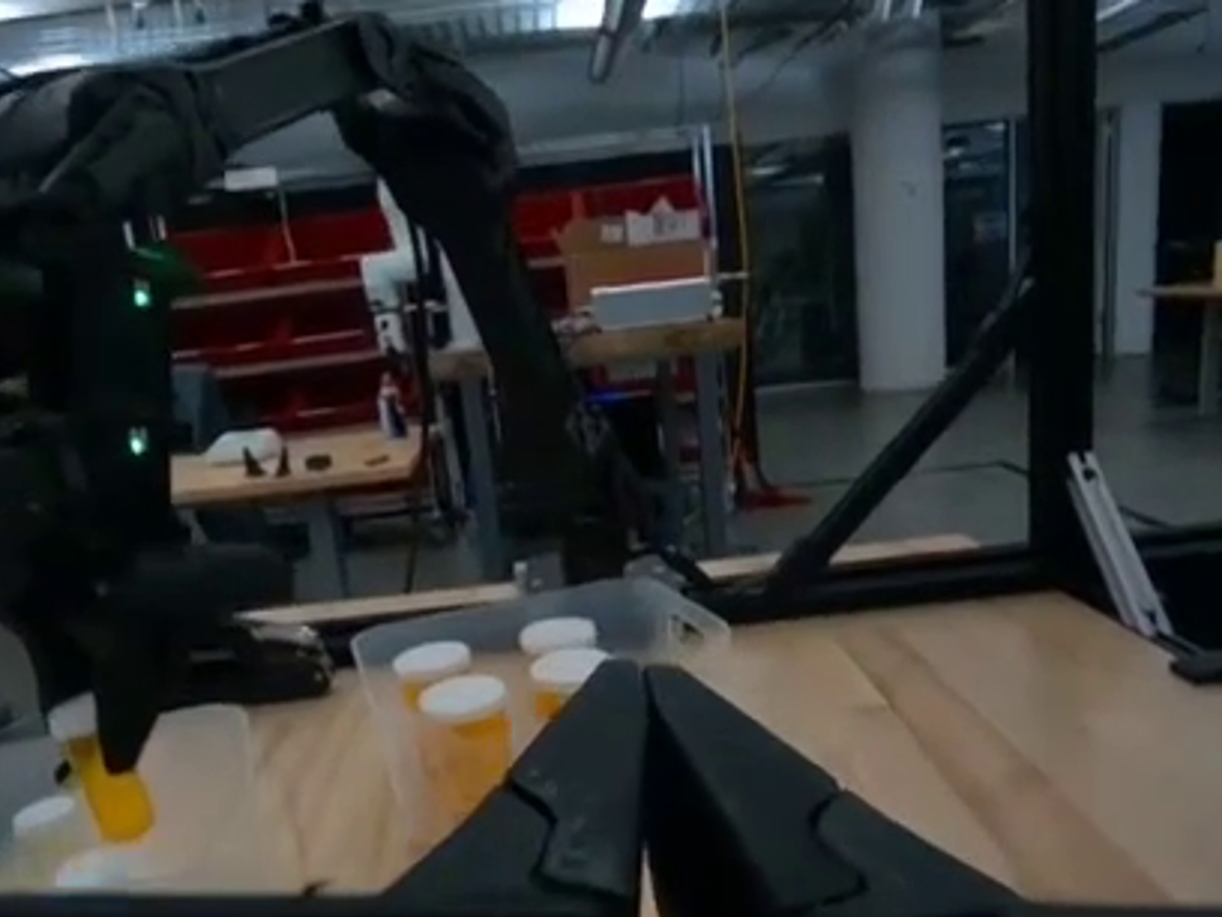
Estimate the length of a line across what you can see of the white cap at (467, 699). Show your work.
Physical span ≈ 4.4 cm
Edges: (420, 699), (504, 699)
Apparent span = 504 - 420 = 84 px
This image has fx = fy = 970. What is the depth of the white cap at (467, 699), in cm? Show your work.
Depth = focal length * physical span / apparent span = 970 * 4.4 / 84 = 50.8 cm
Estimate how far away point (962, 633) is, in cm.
72.3
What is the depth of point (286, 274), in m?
3.793
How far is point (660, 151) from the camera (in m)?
4.660
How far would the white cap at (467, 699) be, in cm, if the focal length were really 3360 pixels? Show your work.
Depth = focal length * physical span / apparent span = 3360 * 4.4 / 84 = 176.0 cm
